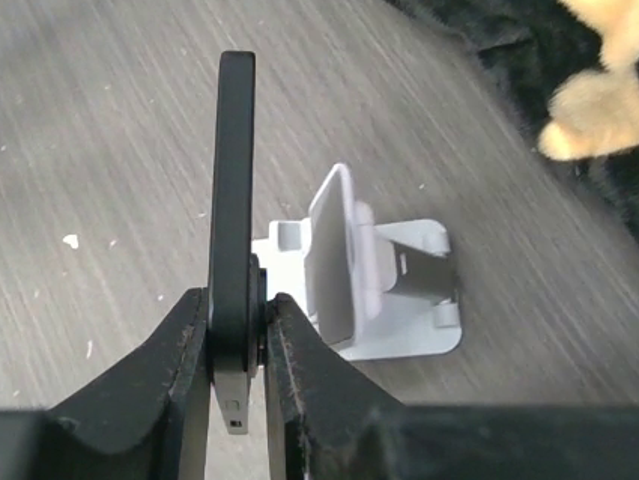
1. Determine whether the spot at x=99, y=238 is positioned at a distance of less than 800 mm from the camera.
yes
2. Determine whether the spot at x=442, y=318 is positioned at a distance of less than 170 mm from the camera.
no
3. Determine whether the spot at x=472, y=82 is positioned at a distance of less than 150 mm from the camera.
no
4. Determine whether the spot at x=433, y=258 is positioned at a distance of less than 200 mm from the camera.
no
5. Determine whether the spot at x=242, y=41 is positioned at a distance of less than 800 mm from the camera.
yes
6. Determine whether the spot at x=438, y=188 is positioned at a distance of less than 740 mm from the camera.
yes
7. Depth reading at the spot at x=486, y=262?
333 mm
